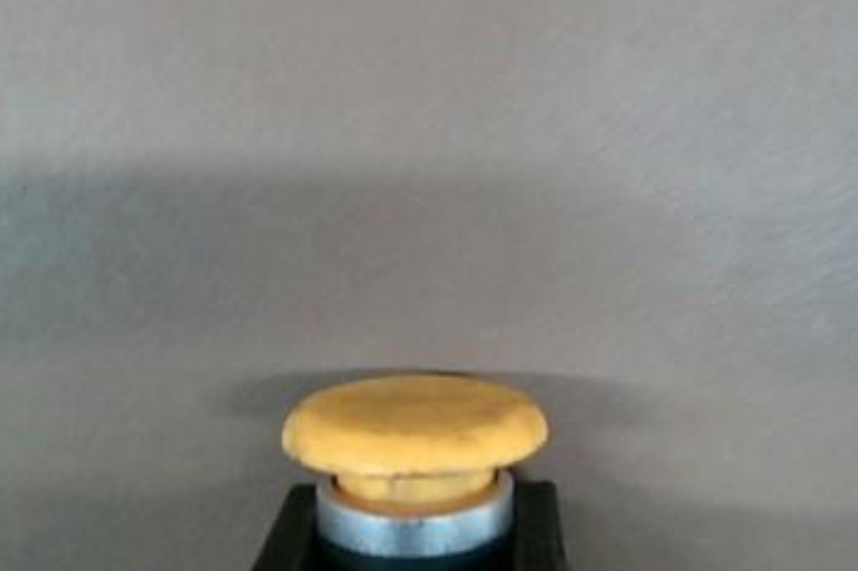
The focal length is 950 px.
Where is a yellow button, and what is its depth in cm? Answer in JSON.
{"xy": [410, 442], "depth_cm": 13.7}
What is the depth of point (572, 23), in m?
0.17
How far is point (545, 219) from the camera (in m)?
0.17
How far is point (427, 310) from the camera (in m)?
0.17
